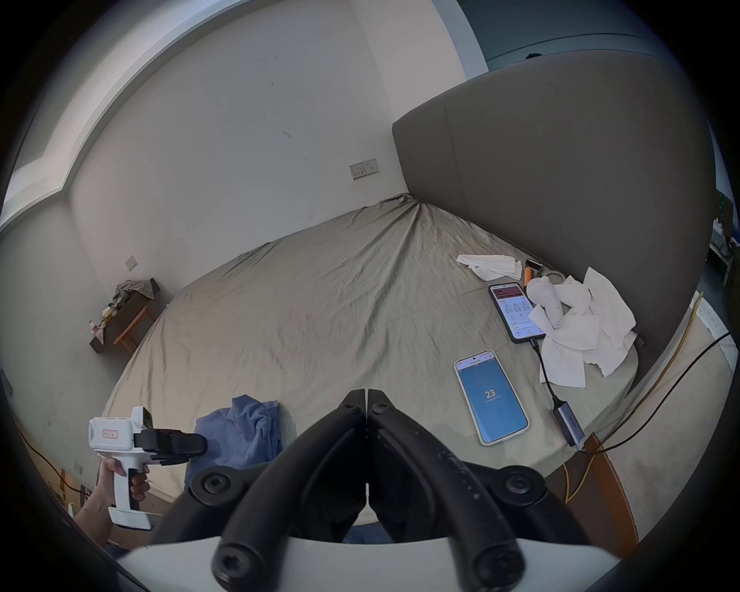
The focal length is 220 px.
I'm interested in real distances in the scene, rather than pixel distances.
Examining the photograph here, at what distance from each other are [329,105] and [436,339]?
1.448 m

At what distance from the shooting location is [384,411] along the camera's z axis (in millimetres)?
82

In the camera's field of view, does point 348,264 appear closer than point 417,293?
No

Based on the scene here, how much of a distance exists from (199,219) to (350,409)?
1.771 meters

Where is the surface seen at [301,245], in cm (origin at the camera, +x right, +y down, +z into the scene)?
(-36.8, -27.6, 111.9)

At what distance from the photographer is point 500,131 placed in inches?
14.85

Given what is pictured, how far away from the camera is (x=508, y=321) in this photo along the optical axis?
0.362 meters

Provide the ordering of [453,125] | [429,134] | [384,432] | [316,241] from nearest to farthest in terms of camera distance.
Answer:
[384,432] < [453,125] < [429,134] < [316,241]

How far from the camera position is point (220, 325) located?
68.3 cm

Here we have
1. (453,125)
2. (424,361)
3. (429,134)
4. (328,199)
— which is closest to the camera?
(424,361)

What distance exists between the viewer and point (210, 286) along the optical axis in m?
1.116

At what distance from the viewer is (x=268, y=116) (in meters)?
0.961

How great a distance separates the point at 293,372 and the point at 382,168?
4.389 feet

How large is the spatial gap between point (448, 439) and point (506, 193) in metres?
0.593

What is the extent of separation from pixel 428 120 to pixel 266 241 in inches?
49.51

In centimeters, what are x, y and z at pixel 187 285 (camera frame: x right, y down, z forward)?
(-154.1, -9.6, 142.7)

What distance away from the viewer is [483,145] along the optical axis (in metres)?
0.464

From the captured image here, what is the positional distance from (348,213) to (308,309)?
3.258ft

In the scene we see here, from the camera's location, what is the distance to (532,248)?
46.7cm

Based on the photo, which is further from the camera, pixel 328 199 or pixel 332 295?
pixel 328 199

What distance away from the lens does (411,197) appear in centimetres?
129.5

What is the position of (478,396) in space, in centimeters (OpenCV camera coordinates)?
(16.0, 14.7, 27.9)

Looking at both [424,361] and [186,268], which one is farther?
[186,268]
